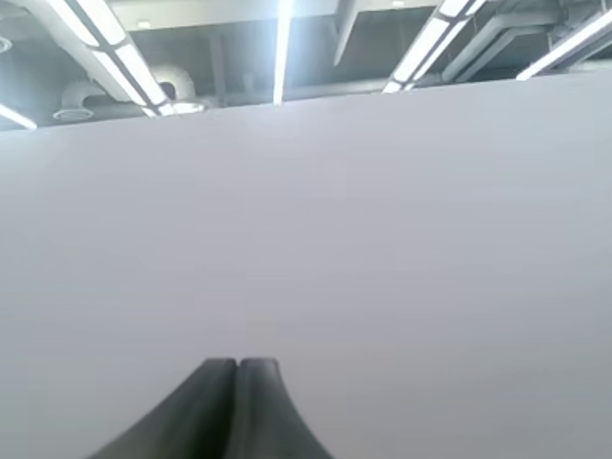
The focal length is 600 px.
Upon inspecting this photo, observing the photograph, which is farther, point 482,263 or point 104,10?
point 104,10

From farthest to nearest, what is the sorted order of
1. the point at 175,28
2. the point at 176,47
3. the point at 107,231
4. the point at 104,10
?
the point at 176,47, the point at 175,28, the point at 104,10, the point at 107,231

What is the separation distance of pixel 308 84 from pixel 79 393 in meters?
4.740

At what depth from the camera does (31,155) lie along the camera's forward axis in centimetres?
62.2

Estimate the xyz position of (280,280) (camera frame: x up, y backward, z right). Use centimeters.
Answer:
(-5.4, -63.3, -2.7)

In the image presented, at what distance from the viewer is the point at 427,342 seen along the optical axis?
0.639 meters

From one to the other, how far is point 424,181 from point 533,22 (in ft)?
15.367

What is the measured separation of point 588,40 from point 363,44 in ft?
5.756

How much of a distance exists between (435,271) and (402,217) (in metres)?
0.067

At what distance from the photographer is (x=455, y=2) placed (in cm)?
325.0

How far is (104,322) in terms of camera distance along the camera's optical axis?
0.621 metres

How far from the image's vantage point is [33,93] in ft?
15.193

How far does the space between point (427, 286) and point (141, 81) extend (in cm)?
354.7

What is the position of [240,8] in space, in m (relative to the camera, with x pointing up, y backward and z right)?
(1.504, -4.110, -0.447)

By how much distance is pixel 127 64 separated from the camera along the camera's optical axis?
3546mm

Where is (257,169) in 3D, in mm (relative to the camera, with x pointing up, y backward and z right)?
(63, -635, -51)

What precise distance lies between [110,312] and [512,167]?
0.454 metres

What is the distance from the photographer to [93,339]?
0.620m

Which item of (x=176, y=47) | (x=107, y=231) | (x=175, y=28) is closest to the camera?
(x=107, y=231)

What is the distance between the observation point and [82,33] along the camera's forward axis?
307.1cm

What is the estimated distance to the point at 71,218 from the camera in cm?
62.3

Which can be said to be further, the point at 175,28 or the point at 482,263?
the point at 175,28

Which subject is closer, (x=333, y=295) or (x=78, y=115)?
(x=333, y=295)
